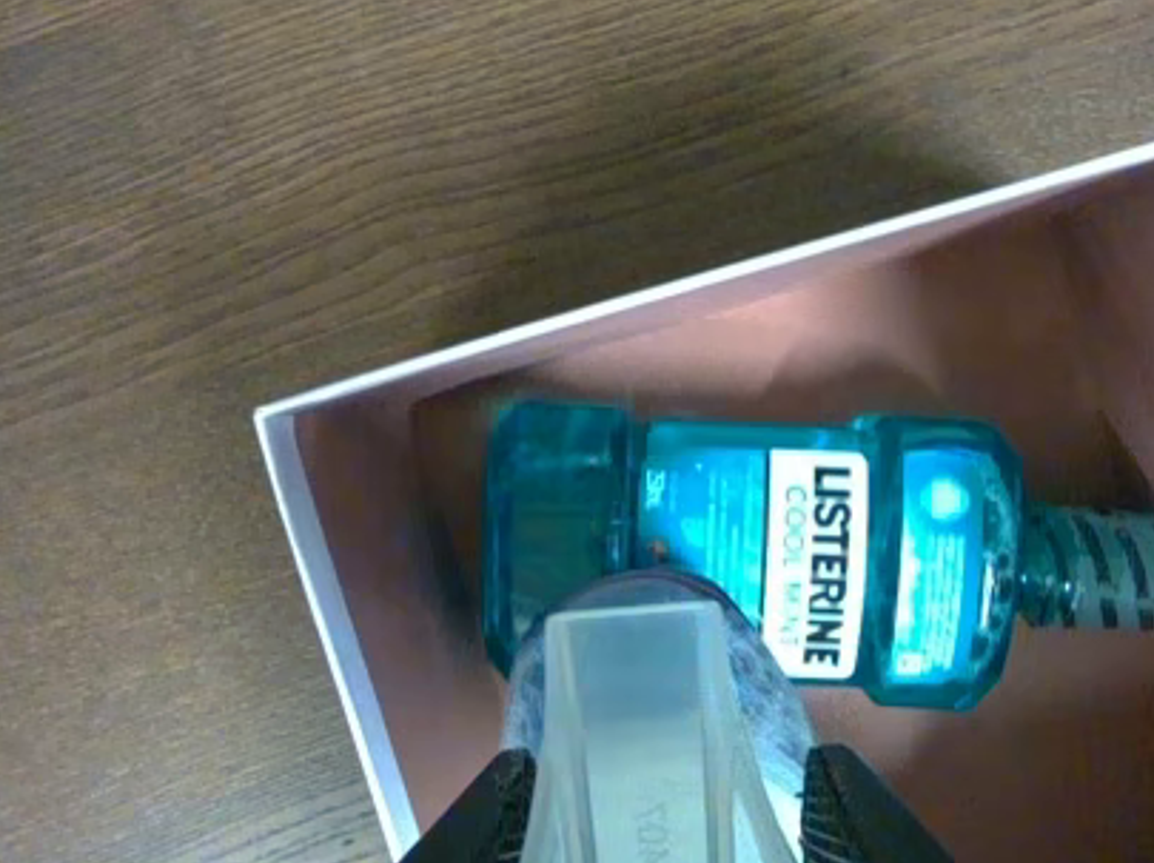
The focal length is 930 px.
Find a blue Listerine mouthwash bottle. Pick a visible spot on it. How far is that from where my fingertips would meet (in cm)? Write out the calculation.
Where the fingertips would meet: at (675, 796), depth ≈ 9.5 cm
Blue Listerine mouthwash bottle: at (867, 534), depth ≈ 22.9 cm
Ahead = object depth − fingertip depth = 22.9 − 9.5 = 13.4 cm
Right of the fingertips ≈ 4.6 cm
Down from the fingertips ≈ -1.8 cm
Distance = √(ahead² + right² + down²) = √(13.4² + 4.6² + (-1.8)²) = 14.3 cm
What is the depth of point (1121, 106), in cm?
25.6
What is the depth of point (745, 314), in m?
0.262
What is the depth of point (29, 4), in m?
0.259
